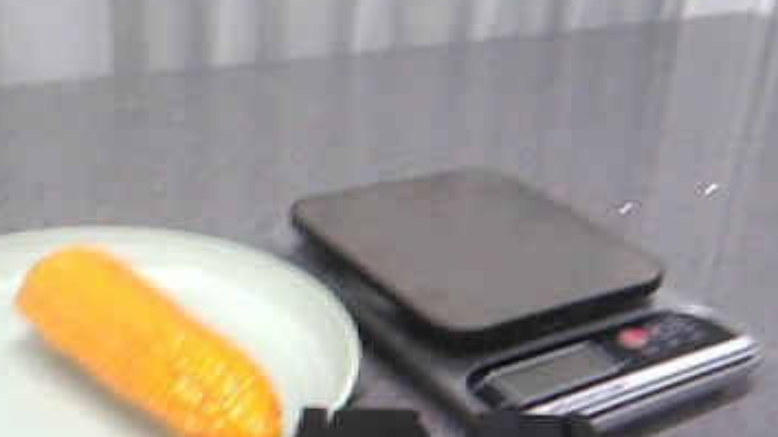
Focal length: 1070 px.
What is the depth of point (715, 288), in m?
0.546
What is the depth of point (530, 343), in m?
0.438
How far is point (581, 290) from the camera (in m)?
0.456
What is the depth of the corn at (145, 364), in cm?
37.6
